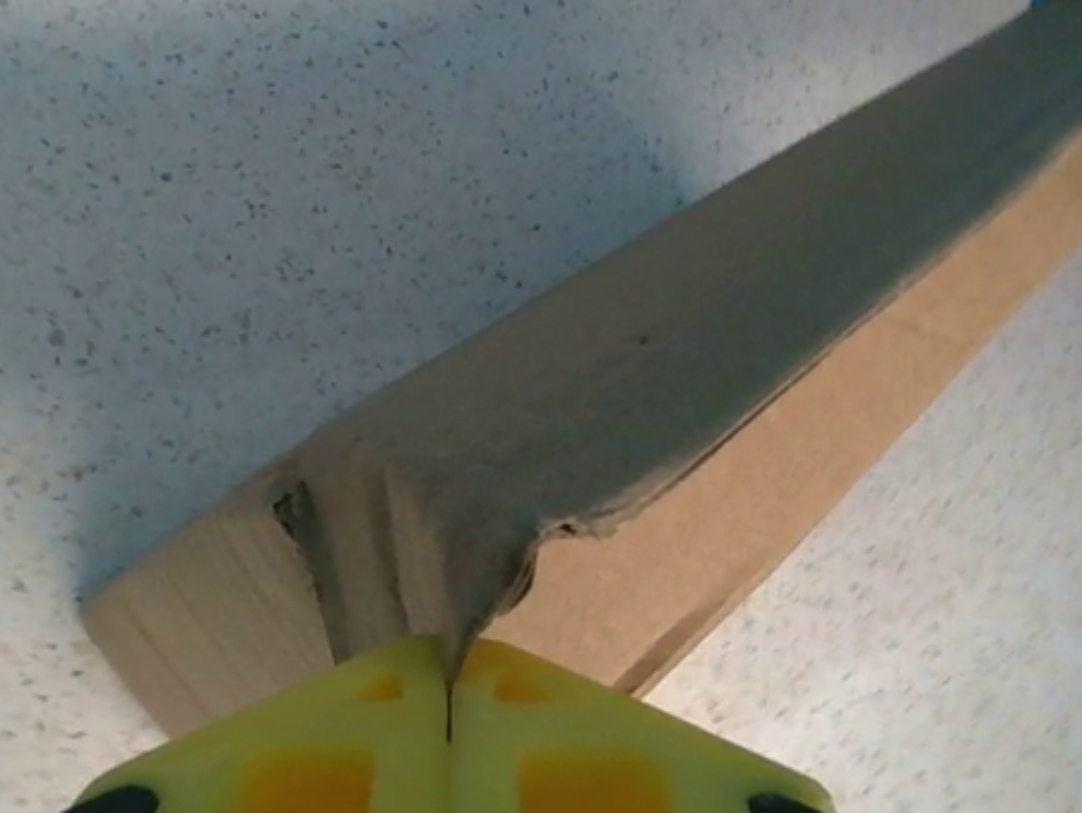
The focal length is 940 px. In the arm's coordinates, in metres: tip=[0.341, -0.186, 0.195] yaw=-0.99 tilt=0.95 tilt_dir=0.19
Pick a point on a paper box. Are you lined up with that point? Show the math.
Paper box: pixel (751, 374)
Going straight down, the gripper lands at: (122, 704)
Gap right in the image ≈ 0.043 m
Gap up in the image ≈ 0.040 m
Image right, in the arm's axes = (cos(yaw), sin(yaw)) = (cos(-0.99), sin(-0.99)) = (0.549, -0.836)
Image up, in the arm's axes = (-sin(yaw), cos(yaw)) = (0.836, 0.549)
Move = gap right × image right + gap up × image up = 0.043 × (0.549, -0.836) + 0.040 × (0.836, 0.549) = (0.057, -0.014) m
New position = tip + move = (0.341, -0.186) + (0.057, -0.014) = (0.398, -0.200) m
Length of the move = √(0.057² + (-0.014)²) = 0.059 m
Lined up (within 0.02 m)? 0.059 ≥ 0.02, so no
